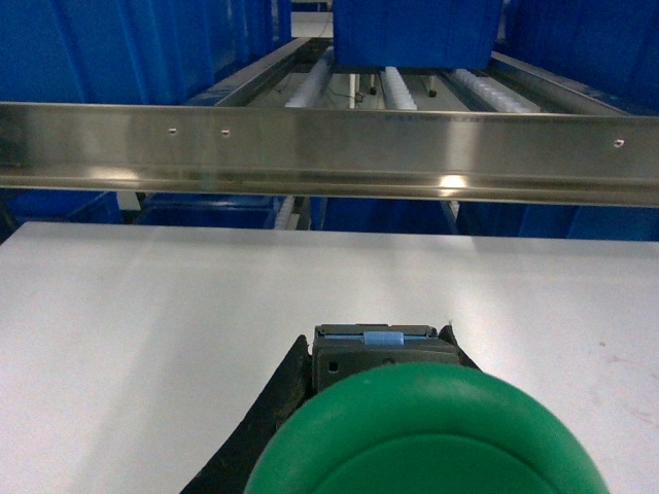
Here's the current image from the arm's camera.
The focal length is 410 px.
<question>Okay, the green button at (432, 433) versus the white table at (155, 329): which one's closer to the camera?
(1) the white table (2) the green button</question>
<answer>(2)</answer>
<question>Of the point at (188, 277) and the point at (303, 69), which lies nearer to the camera?
(1) the point at (188, 277) (2) the point at (303, 69)</question>
<answer>(1)</answer>
<question>Which lies at a shorter distance from the camera: the point at (610, 365) or the point at (358, 42)?
(1) the point at (610, 365) (2) the point at (358, 42)</question>
<answer>(1)</answer>
<question>Quick one: depth of the point at (358, 138)?
(1) 87.5 cm (2) 42.7 cm (3) 179.5 cm (4) 20.8 cm</question>
<answer>(2)</answer>
